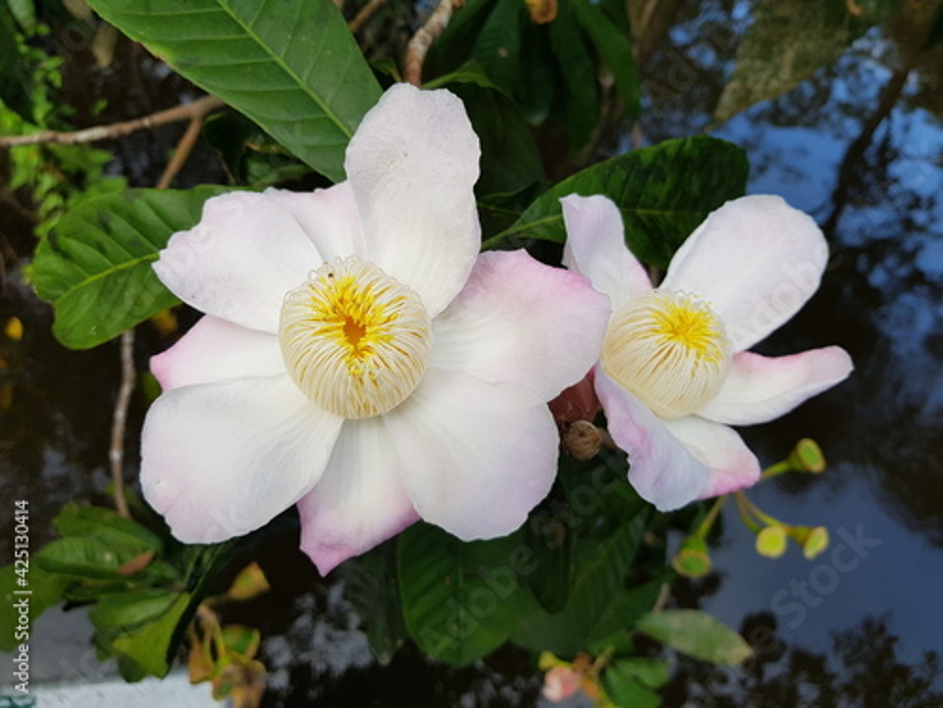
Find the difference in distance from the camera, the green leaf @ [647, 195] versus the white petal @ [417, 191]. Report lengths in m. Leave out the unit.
0.065

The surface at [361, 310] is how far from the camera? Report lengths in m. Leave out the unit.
0.297

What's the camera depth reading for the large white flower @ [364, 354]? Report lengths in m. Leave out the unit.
0.293

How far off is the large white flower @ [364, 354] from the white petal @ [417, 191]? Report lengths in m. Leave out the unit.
0.045

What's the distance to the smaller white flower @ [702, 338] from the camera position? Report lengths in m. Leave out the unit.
0.322

